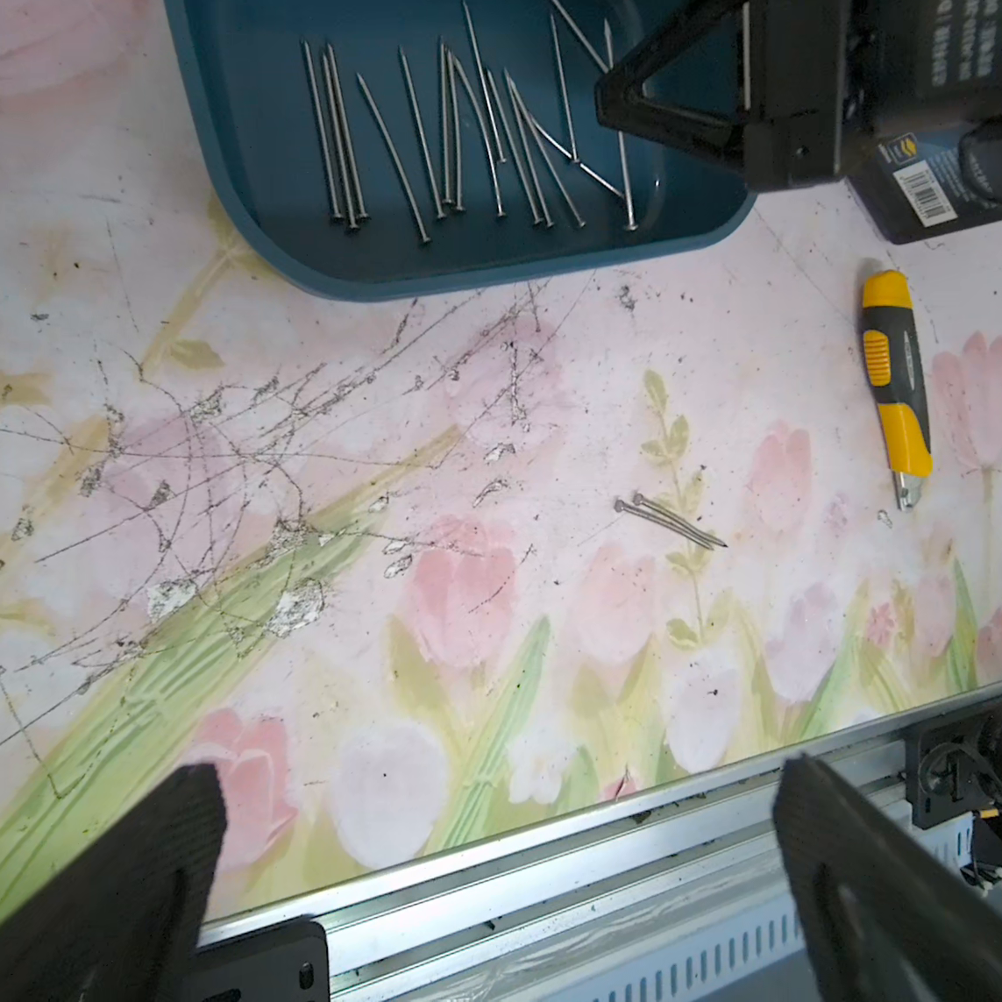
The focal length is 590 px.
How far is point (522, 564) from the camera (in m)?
0.312
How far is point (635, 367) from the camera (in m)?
0.334
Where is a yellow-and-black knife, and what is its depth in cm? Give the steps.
Pixel: (887, 306)
Edges: (878, 273), (915, 504)
Apparent span = sqrt((915 - 878)**2 + (504 - 273)**2) = 234 px
Actual span ~ 15.5 cm
Depth = focal length * actual span / apparent span = 590 * 15.5 / 234 = 39.1 cm
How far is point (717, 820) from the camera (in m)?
0.369
